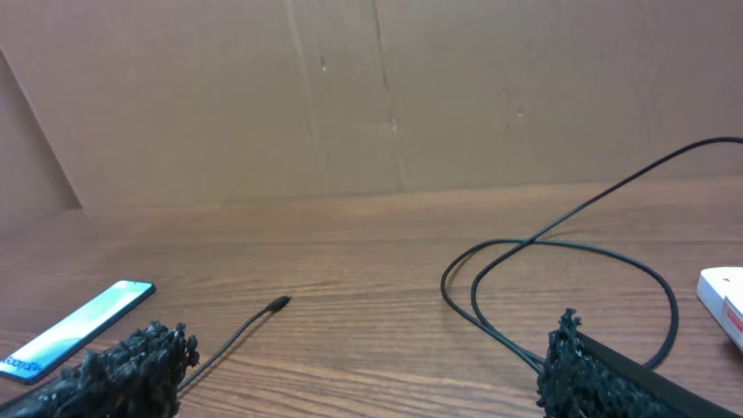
**Question:** From this vantage point, how far off is the white adapter (inches)? Answer in a sentence.
**Answer:** From where the picture was taken, the white adapter is about 12.2 inches away.

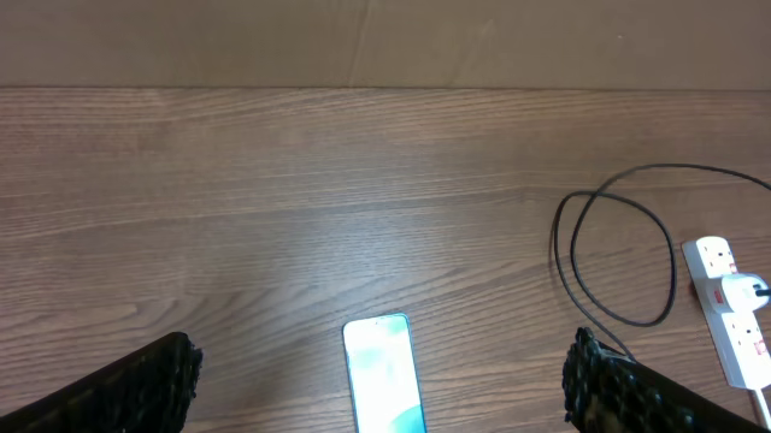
**Question:** From this vantage point, how far off is the phone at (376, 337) (inches)? Answer in a sentence.
**Answer:** From where the picture was taken, the phone is about 17.4 inches away.

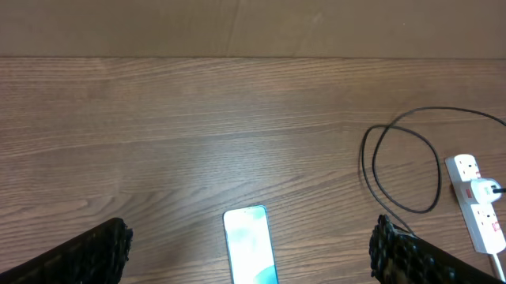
**Question:** From this vantage point, how far off is the phone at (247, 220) (inches)? Answer in a sentence.
**Answer:** From where the picture was taken, the phone is about 17.5 inches away.

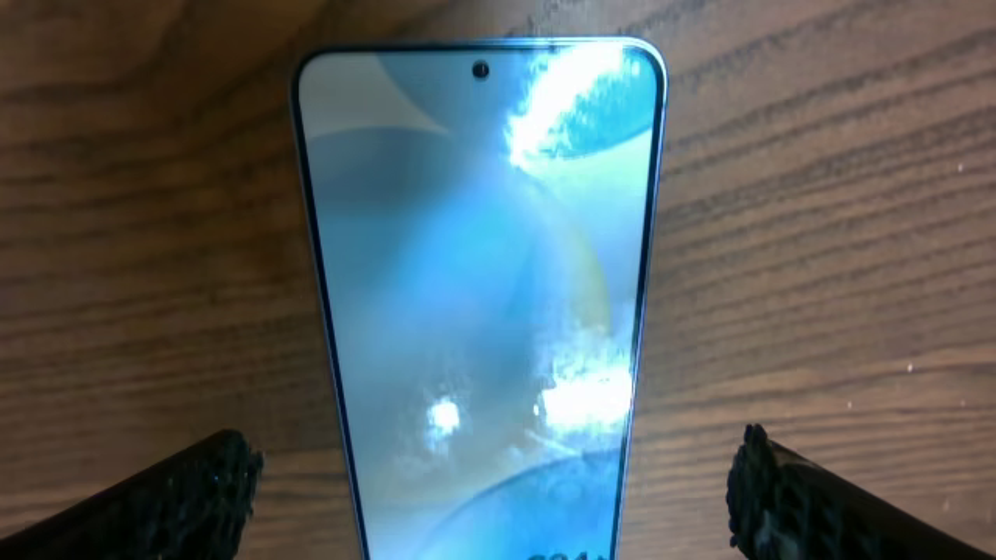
**Question:** From this vantage point, how far off is the phone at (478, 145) (inches)? Answer in a sentence.
**Answer:** From where the picture was taken, the phone is about 4.0 inches away.

